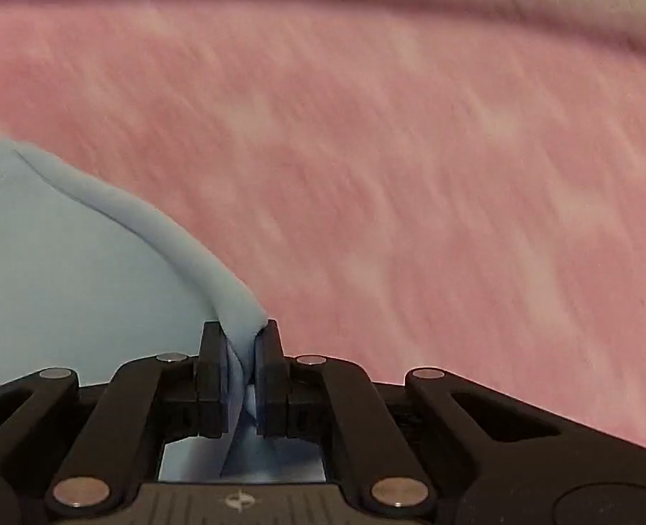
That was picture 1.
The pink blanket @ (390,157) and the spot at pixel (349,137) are 0.039 metres apart.
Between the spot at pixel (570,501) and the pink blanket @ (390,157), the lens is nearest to the spot at pixel (570,501).
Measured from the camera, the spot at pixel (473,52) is 0.532 metres away.
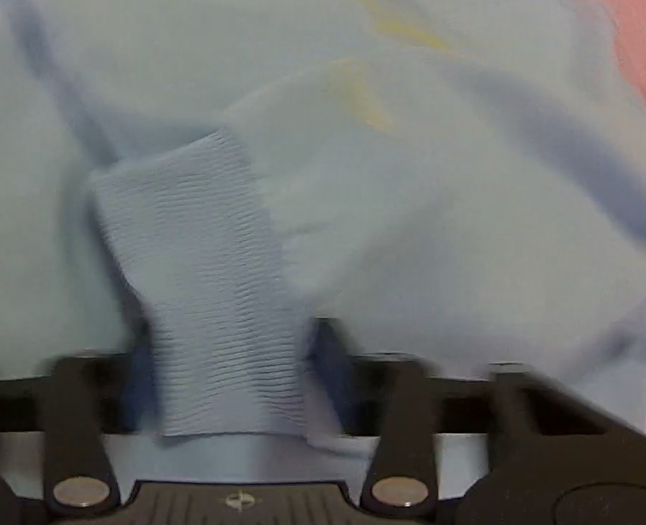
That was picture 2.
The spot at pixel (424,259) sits 0.151 metres from the camera.
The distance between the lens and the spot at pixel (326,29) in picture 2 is 0.178 metres.
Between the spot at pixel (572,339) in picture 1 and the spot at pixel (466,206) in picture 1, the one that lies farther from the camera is the spot at pixel (466,206) in picture 1.
